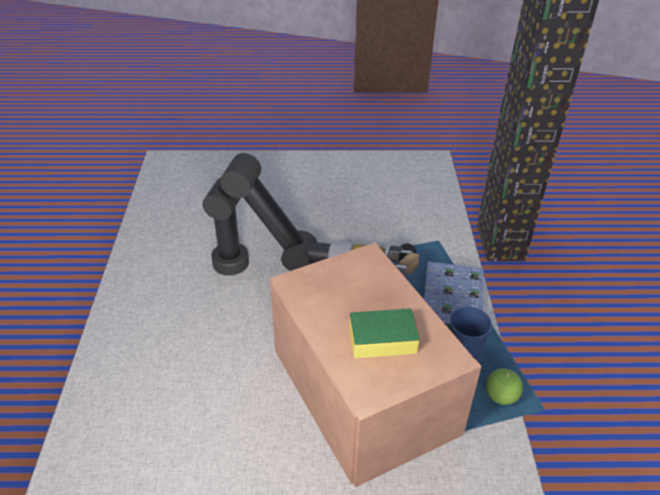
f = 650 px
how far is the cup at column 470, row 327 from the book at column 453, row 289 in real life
0.12 m
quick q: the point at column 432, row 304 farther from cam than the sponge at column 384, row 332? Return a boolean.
True
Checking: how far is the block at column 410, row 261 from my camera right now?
1.31 m
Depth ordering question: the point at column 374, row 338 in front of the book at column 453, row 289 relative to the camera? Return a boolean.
True
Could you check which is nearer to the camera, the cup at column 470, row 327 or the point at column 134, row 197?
The cup at column 470, row 327
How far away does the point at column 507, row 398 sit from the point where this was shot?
1.16 m
